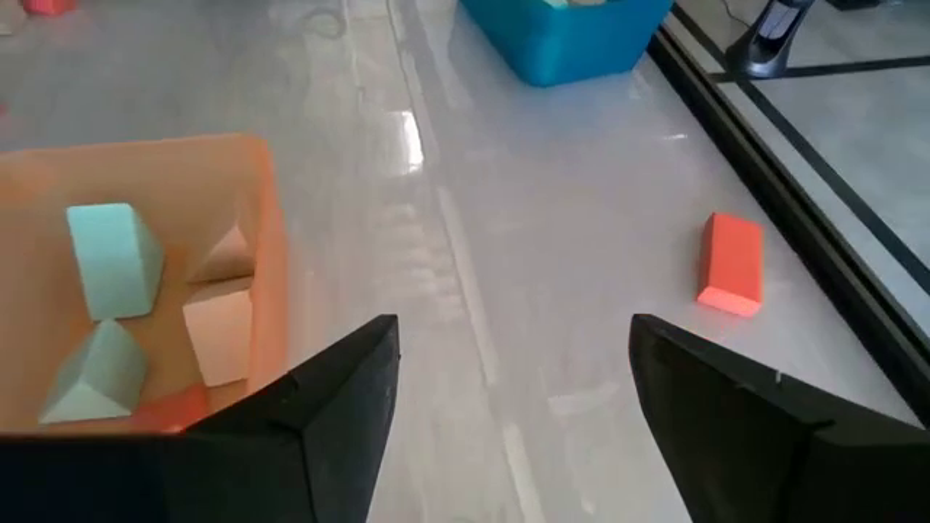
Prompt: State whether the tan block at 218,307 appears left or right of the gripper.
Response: Left.

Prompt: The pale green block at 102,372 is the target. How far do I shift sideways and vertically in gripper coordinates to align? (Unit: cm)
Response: Move 16.2 centimeters left and 5.7 centimeters down.

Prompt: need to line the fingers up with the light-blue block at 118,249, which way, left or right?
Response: I'd say left.

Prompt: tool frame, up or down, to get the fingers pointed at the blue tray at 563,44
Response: You'd move up.

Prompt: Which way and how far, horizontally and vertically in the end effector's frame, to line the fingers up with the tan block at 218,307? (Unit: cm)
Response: Go 12.5 centimeters left and 4.1 centimeters down.

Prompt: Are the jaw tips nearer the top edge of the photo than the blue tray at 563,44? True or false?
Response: False.

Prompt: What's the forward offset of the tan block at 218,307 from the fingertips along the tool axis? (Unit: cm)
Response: Looks like 10.0 centimeters.

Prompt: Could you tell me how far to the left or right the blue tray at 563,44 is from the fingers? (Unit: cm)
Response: Just about 6.2 centimeters right.

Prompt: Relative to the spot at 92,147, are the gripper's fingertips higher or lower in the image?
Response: In the image, the gripper's fingertips appear lower than the spot at 92,147.

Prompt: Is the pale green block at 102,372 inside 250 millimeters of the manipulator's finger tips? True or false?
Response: true

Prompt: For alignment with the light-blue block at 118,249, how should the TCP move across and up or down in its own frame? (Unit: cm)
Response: It's 18.4 centimeters left and 2.1 centimeters down.

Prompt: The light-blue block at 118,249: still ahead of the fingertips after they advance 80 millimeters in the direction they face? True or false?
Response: true

